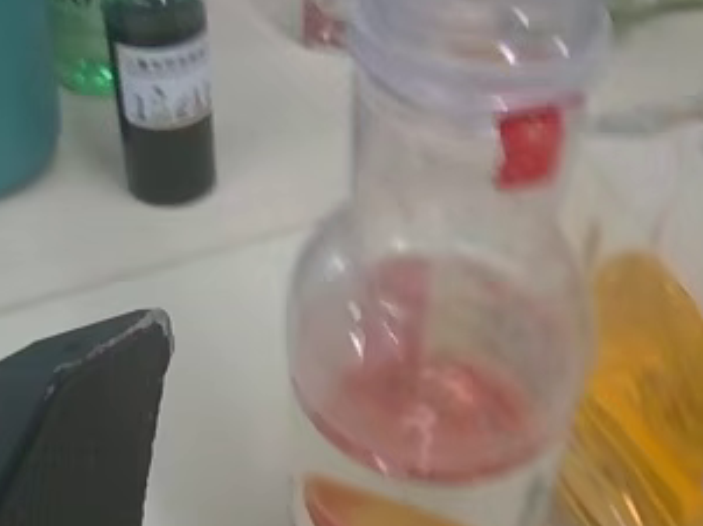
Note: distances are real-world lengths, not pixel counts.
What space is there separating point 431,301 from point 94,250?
25.4cm

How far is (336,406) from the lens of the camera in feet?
0.540

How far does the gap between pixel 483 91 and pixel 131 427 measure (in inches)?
2.75

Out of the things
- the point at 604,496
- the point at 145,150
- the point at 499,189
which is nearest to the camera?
the point at 499,189

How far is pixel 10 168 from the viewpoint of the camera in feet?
1.202

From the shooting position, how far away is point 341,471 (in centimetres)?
17.2

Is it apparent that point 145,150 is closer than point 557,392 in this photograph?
No

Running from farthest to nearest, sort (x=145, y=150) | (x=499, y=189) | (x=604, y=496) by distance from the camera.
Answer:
(x=145, y=150), (x=604, y=496), (x=499, y=189)

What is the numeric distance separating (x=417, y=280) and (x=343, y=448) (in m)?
0.037

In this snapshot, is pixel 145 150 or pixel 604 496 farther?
pixel 145 150

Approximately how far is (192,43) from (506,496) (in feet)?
0.778

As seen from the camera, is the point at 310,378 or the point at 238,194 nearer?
the point at 310,378

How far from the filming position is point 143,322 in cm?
9.3

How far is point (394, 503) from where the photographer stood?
171 millimetres

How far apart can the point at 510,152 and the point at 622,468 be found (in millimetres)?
134

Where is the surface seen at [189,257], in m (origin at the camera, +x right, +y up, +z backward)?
(-0.065, 0.003, -0.373)

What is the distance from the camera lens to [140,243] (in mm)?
379

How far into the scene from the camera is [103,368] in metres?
0.083

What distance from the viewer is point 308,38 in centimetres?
48.7

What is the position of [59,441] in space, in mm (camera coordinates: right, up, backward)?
(-23, -14, -73)

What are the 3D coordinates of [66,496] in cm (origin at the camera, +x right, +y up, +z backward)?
(-2.2, -1.8, -7.3)

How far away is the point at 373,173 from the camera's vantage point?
0.144m
